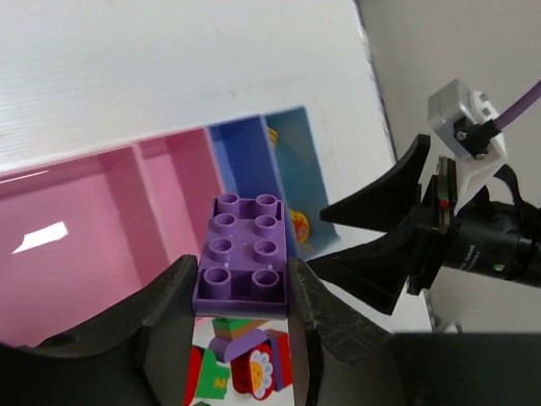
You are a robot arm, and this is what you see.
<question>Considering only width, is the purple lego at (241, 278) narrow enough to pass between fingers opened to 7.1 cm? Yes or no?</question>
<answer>yes</answer>
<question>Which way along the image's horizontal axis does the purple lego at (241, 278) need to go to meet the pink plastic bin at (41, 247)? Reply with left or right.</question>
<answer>left</answer>
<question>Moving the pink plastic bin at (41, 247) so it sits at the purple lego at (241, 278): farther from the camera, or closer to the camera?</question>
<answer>closer</answer>
